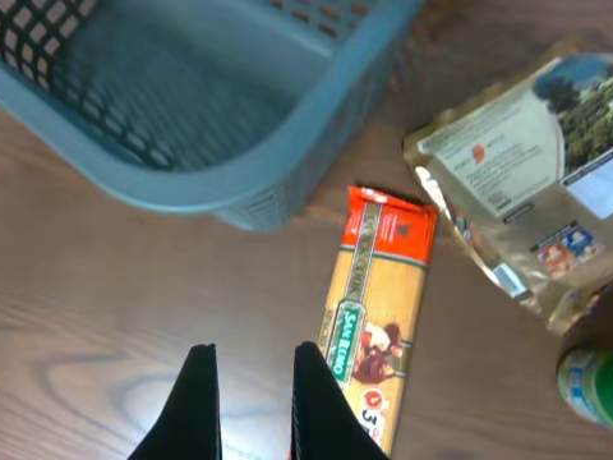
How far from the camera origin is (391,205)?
0.427 m

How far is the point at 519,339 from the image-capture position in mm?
420

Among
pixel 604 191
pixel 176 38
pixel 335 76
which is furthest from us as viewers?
pixel 176 38

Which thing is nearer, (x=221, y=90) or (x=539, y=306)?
(x=539, y=306)

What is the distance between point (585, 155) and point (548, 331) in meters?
0.168

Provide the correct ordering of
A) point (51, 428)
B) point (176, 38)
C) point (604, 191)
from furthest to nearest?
point (176, 38), point (51, 428), point (604, 191)

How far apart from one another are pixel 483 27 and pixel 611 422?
0.419 meters

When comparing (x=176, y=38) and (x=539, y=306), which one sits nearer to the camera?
(x=539, y=306)

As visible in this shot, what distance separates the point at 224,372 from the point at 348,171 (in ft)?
0.831

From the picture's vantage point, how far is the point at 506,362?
0.415 m

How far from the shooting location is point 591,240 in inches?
14.23

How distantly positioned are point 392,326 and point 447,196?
0.132m

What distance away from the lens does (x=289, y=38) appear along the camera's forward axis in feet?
1.548

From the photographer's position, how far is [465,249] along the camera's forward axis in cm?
44.2

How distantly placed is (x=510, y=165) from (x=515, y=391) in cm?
21.1

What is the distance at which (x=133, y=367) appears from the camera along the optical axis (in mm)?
427

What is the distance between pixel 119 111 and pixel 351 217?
0.979 feet

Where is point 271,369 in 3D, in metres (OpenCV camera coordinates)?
(-0.037, 0.143, 0.422)

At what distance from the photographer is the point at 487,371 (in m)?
0.414

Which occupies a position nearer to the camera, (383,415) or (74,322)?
(383,415)

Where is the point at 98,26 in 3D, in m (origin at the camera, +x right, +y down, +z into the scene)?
(-0.261, -0.256, 0.493)

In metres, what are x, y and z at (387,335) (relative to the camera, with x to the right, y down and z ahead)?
(0.074, 0.098, 0.395)

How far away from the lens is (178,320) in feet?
1.433
